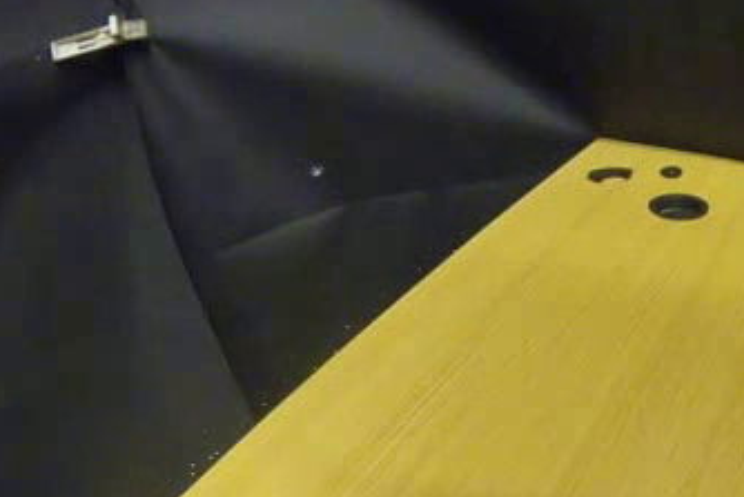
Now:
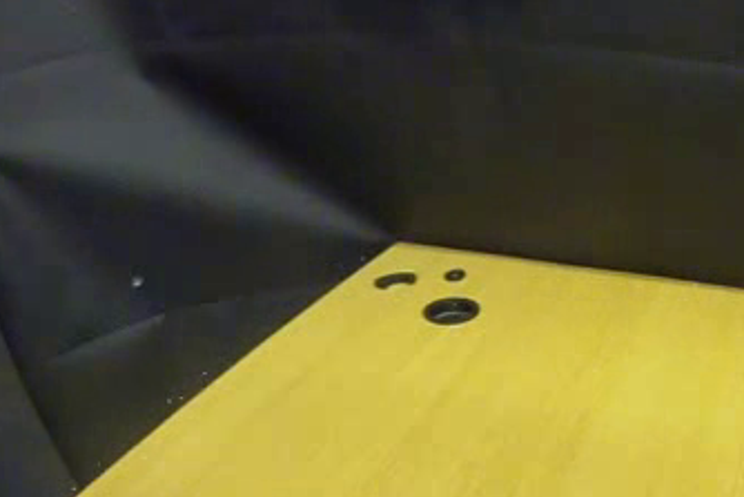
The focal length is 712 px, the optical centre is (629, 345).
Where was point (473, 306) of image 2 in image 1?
[699, 203]
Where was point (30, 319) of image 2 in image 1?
[197, 211]
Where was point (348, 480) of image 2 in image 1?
[617, 380]
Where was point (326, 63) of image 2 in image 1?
out of view
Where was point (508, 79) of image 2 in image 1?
out of view
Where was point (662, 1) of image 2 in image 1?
out of view
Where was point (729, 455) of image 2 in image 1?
out of view
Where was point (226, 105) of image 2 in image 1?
out of view
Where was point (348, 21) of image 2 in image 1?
out of view
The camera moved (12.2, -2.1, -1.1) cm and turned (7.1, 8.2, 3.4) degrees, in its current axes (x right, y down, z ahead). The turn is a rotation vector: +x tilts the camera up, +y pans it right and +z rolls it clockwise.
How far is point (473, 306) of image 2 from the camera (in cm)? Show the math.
In image 1: (699, 203)
Lens distortion: too large to triangulate
Estimated depth ≈ 68.4 cm
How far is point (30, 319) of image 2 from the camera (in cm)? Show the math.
In image 1: (197, 211)
Lens distortion: too large to triangulate
Estimated depth ≈ 58.4 cm
